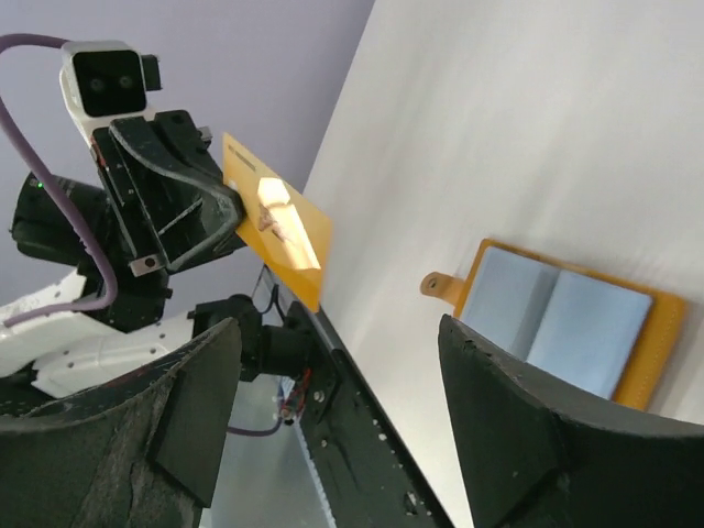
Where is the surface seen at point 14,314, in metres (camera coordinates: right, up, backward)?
(-0.334, -0.046, -0.422)

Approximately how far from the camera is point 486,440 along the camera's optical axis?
10.0 centimetres

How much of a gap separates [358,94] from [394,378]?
434 mm

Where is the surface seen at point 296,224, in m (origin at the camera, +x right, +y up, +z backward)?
(-0.024, 0.019, -0.189)

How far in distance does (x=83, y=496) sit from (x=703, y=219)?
27.5 centimetres

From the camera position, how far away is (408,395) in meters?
0.39

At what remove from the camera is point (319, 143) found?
0.79m

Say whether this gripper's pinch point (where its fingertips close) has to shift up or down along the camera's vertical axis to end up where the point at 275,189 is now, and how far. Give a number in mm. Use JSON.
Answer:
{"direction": "up", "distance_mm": 55}

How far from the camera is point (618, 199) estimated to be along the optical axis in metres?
0.26

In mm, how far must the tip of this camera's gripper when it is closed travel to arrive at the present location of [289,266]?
63

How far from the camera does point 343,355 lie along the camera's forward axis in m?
0.51

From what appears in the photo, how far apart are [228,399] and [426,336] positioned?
0.28m

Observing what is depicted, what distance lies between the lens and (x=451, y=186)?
1.315 feet

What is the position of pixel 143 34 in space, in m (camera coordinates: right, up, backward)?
(-0.309, 0.345, -0.631)

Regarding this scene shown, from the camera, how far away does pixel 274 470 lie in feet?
1.93

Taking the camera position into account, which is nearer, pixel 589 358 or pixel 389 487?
pixel 589 358

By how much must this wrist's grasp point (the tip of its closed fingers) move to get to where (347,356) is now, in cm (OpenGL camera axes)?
(-0.2, -8.5, -36.1)

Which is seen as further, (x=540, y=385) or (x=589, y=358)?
(x=589, y=358)

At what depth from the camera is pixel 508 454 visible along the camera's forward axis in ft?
0.28

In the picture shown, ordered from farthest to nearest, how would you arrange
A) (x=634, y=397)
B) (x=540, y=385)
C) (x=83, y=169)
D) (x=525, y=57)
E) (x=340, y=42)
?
(x=340, y=42)
(x=83, y=169)
(x=525, y=57)
(x=634, y=397)
(x=540, y=385)

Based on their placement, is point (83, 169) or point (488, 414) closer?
point (488, 414)

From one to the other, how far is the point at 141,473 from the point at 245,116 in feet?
2.40

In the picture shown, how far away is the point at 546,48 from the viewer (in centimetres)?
33.6

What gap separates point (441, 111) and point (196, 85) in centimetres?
43.6

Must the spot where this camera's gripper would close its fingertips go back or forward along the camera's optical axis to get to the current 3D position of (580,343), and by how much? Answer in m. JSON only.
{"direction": "forward", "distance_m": 0.094}

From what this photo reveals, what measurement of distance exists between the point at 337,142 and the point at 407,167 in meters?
0.23

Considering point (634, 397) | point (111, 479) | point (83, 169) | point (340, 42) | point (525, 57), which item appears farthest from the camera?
point (340, 42)
